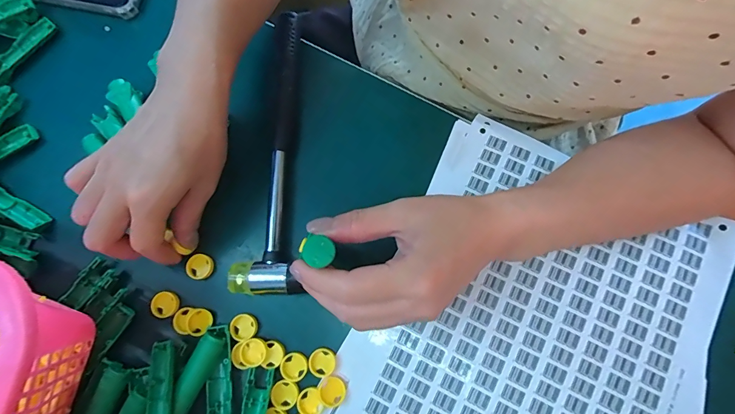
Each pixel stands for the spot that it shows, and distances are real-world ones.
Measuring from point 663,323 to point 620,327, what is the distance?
3.1 cm

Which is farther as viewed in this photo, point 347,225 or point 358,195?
point 358,195

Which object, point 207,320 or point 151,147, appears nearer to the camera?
point 151,147

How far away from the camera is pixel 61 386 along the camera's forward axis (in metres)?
0.246

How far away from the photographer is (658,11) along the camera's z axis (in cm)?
15.3

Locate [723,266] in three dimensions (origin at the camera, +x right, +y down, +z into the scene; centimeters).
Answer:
(25.5, 4.2, 26.9)

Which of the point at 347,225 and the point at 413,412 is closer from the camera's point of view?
the point at 347,225

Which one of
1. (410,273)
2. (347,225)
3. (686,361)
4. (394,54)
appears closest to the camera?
(410,273)

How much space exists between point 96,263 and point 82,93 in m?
0.167

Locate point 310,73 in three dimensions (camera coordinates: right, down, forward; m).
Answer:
(-0.050, -0.118, 0.330)

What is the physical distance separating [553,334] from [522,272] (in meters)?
0.047

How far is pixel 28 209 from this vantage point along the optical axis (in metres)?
0.319

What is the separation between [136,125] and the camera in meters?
0.248

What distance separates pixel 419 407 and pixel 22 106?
0.428m

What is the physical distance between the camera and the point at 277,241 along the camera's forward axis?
28.8 cm

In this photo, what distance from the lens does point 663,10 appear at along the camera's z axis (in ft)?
0.499

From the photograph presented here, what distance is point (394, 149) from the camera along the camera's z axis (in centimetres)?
31.5

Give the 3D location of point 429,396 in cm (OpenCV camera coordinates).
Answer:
(4.4, 13.5, 26.7)

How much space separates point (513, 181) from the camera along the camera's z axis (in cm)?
29.6

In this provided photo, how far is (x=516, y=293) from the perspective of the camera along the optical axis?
0.912ft

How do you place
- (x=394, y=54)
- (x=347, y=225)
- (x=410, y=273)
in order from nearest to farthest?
(x=410, y=273)
(x=347, y=225)
(x=394, y=54)

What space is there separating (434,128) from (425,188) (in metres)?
0.054

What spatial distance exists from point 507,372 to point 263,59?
1.041ft
